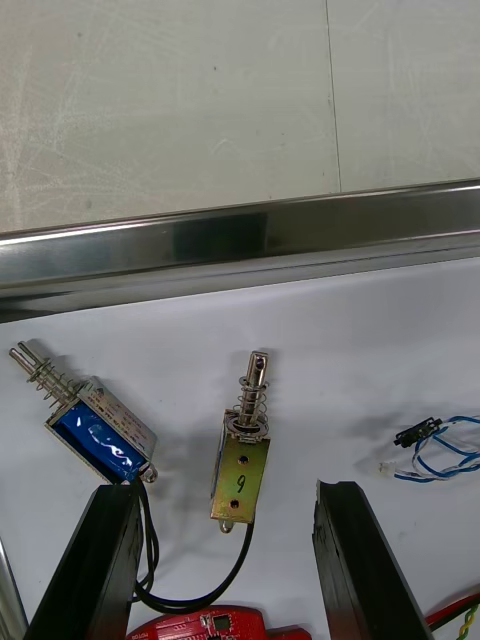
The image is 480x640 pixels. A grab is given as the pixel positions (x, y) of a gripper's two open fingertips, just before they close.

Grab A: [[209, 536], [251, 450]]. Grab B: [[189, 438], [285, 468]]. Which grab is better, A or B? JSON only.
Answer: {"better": "B", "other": "finger_hits_object"}

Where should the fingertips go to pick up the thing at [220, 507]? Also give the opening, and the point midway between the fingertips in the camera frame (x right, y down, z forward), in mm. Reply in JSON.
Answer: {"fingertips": [[187, 422], [300, 437]], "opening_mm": 37, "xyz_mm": [4, 39, 127]}

